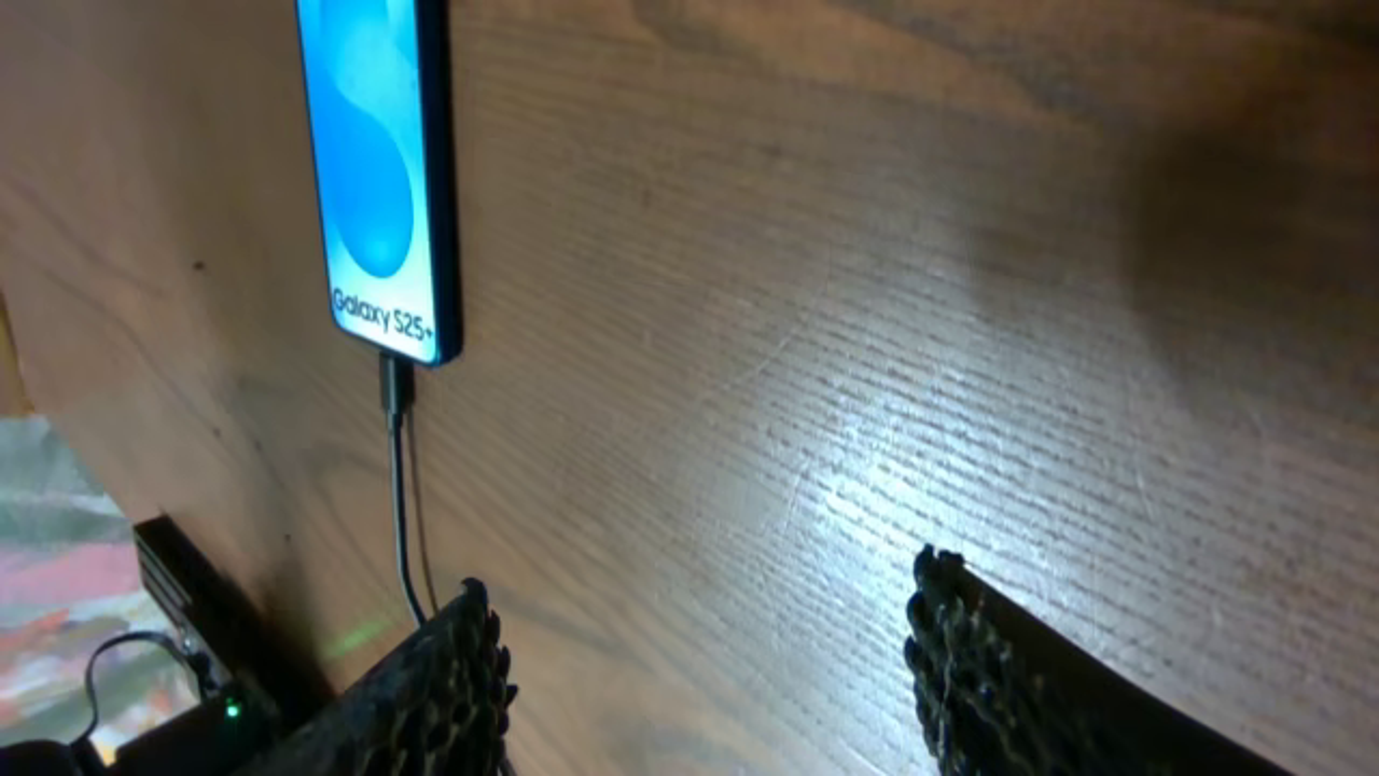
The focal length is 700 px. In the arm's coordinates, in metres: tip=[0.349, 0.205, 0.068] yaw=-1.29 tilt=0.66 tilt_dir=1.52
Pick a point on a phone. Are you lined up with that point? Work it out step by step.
Phone: pixel (375, 42)
Spot straight below the gripper: (893, 475)
Offset right in the picture: about -0.166 m
Offset up in the picture: about 0.109 m
Picture right, in the arm's axes = (cos(yaw), sin(yaw)) = (cos(-1.29), sin(-1.29)) = (0.277, -0.961)
Picture up, in the arm's axes = (-sin(yaw), cos(yaw)) = (0.961, 0.277)
Move = offset right * picture right + offset up * picture up = -0.166 * (0.277, -0.961) + 0.109 * (0.961, 0.277) = (0.059, 0.190) m
Target = tip + move = (0.349, 0.205) + (0.059, 0.190) = (0.408, 0.395) m
Distance to move = sqrt(0.059^2 + 0.190^2) = 0.199 m
Lined up (within 0.02 m)? 0.199 >= 0.02, so no
